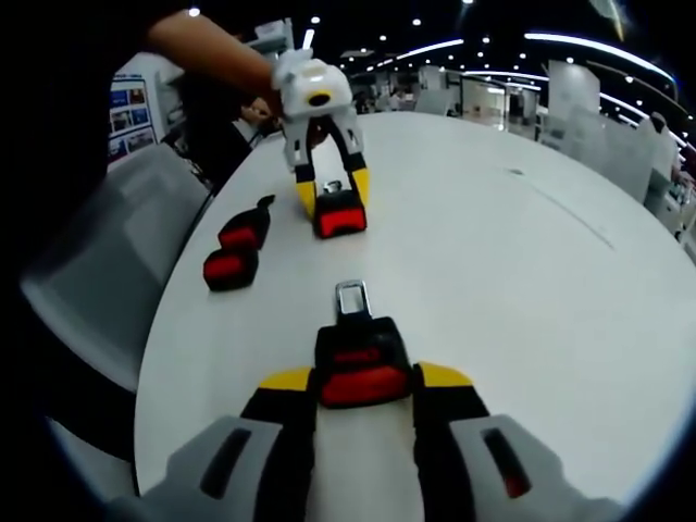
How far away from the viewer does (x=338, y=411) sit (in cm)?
11.2

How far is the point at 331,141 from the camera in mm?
660

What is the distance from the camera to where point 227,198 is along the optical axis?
40.3 cm

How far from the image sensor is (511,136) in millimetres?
699

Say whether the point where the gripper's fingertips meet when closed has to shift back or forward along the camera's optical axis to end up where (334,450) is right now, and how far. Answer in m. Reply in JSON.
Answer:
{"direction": "back", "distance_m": 0.031}

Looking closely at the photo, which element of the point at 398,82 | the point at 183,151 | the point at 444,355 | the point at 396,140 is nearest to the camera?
the point at 444,355

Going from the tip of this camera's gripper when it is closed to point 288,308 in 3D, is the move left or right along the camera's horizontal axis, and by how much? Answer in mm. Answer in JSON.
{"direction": "left", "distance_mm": 57}

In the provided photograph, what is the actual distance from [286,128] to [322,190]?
12.7 centimetres

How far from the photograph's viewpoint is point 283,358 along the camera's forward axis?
142mm

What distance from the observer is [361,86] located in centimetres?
487.2

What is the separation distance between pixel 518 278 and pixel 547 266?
48 mm

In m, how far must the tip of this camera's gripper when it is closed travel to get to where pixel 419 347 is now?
0.040

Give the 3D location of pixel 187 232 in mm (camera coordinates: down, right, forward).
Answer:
(-63, -305, 332)

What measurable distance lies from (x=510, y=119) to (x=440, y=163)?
599.4 cm

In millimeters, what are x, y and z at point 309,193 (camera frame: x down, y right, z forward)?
(-84, -53, 248)

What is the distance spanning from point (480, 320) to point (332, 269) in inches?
5.09

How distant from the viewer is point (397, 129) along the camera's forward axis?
73.2 cm

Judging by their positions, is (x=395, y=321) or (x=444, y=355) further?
(x=395, y=321)

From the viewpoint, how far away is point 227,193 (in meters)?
0.432

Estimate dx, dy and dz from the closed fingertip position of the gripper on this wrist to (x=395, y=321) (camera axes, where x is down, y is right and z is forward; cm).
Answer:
(-2.4, 2.3, 3.0)

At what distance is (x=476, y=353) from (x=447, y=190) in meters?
0.246

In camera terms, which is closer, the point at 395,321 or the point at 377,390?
the point at 377,390

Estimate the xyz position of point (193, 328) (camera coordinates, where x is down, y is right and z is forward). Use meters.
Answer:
(0.056, -0.149, 0.166)

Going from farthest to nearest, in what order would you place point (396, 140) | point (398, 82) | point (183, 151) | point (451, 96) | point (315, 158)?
point (398, 82) → point (451, 96) → point (183, 151) → point (396, 140) → point (315, 158)

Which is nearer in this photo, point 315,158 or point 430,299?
point 430,299

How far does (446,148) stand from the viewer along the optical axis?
0.486 meters

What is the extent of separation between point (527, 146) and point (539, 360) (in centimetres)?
85.8
